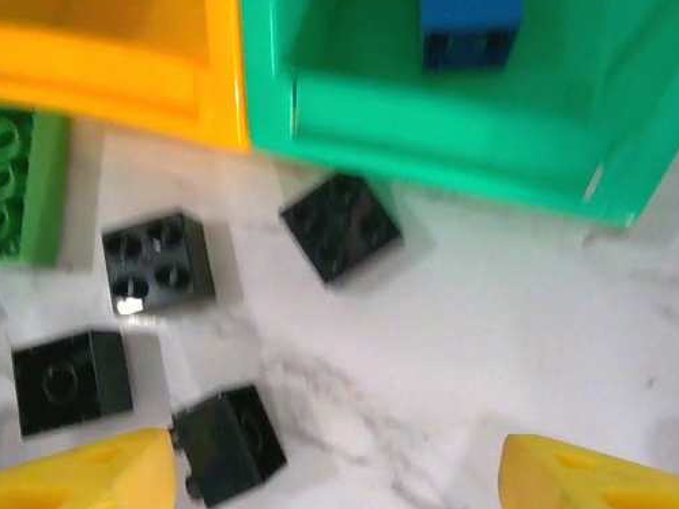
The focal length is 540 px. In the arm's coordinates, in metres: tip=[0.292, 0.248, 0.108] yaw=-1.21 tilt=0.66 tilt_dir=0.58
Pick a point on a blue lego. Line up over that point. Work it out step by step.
Blue lego: pixel (472, 11)
Going straight down, the gripper lands at: (385, 414)
Offset right in the picture ≈ 0.032 m
Offset up in the picture ≈ 0.125 m
Picture right, in the arm's axes = (cos(yaw), sin(yaw)) = (cos(-1.21), sin(-1.21)) = (0.353, -0.936)
Picture up, in the arm's axes = (-sin(yaw), cos(yaw)) = (0.936, 0.353)
Move = offset right × picture right + offset up × picture up = 0.032 × (0.353, -0.936) + 0.125 × (0.936, 0.353) = (0.128, 0.014) m
Goal = tip + move = (0.292, 0.248) + (0.128, 0.014) = (0.420, 0.262) m
Distance to move = √(0.128² + 0.014²) = 0.129 m
Lined up already (within 0.02 m)? 0.129 ≥ 0.02, so no
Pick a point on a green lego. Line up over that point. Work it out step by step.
Green lego: pixel (15, 154)
Going straight down, the gripper lands at: (385, 414)
Offset right in the picture ≈ -0.137 m
Offset up in the picture ≈ 0.093 m
Picture right, in the arm's axes = (cos(yaw), sin(yaw)) = (cos(-1.21), sin(-1.21)) = (0.353, -0.936)
Picture up, in the arm's axes = (-sin(yaw), cos(yaw)) = (0.936, 0.353)
Move = offset right × picture right + offset up × picture up = -0.137 × (0.353, -0.936) + 0.093 × (0.936, 0.353) = (0.039, 0.161) m
Goal = tip + move = (0.292, 0.248) + (0.039, 0.161) = (0.331, 0.409) m
Distance to move = √(0.039² + 0.161²) = 0.166 m
Lined up already (within 0.02 m)? 0.166 ≥ 0.02, so no
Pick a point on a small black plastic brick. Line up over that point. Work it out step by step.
Small black plastic brick: pixel (70, 379)
Going straight down, the gripper lands at: (385, 414)
Offset right in the picture ≈ -0.107 m
Offset up in the picture ≈ 0.011 m
Picture right, in the arm's axes = (cos(yaw), sin(yaw)) = (cos(-1.21), sin(-1.21)) = (0.353, -0.936)
Picture up, in the arm's axes = (-sin(yaw), cos(yaw)) = (0.936, 0.353)
Move = offset right × picture right + offset up × picture up = -0.107 × (0.353, -0.936) + 0.011 × (0.936, 0.353) = (-0.027, 0.104) m
Goal = tip + move = (0.292, 0.248) + (-0.027, 0.104) = (0.265, 0.352) m
Distance to move = √((-0.027)² + 0.104²) = 0.107 m
Lined up already (within 0.02 m)? 0.107 ≥ 0.02, so no
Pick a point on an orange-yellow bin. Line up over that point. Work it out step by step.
Orange-yellow bin: pixel (109, 21)
Going straight down, the gripper lands at: (385, 414)
Offset right in the picture ≈ -0.113 m
Offset up in the picture ≈ 0.158 m
Picture right, in the arm's axes = (cos(yaw), sin(yaw)) = (cos(-1.21), sin(-1.21)) = (0.353, -0.936)
Picture up, in the arm's axes = (-sin(yaw), cos(yaw)) = (0.936, 0.353)
Move = offset right × picture right + offset up × picture up = -0.113 × (0.353, -0.936) + 0.158 × (0.936, 0.353) = (0.108, 0.162) m
Goal = tip + move = (0.292, 0.248) + (0.108, 0.162) = (0.400, 0.410) m
Distance to move = √(0.108² + 0.162²) = 0.195 m
Lined up already (within 0.02 m)? 0.195 ≥ 0.02, so no
